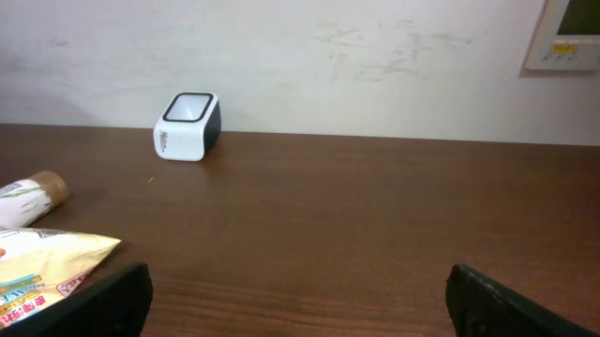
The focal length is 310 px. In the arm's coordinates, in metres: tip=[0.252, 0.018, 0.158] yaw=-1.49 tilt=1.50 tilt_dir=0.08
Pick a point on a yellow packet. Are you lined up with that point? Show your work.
Yellow packet: pixel (49, 257)
Going straight down, the gripper lands: below the picture
Error right in the picture ≈ -0.217 m
Error up in the picture ≈ 0.122 m
Picture right, in the arm's axes = (cos(yaw), sin(yaw)) = (cos(-1.49), sin(-1.49)) = (0.081, -0.997)
Picture up, in the arm's axes = (-sin(yaw), cos(yaw)) = (0.997, 0.081)
Move = error right * picture right + error up * picture up = -0.217 * (0.081, -0.997) + 0.122 * (0.997, 0.081) = (0.104, 0.226) m
Goal = tip + move = (0.252, 0.018) + (0.104, 0.226) = (0.356, 0.244) m
Distance to move = sqrt(0.104^2 + 0.226^2) = 0.249 m
Lined up (within 0.02 m)? 0.249 >= 0.02, so no
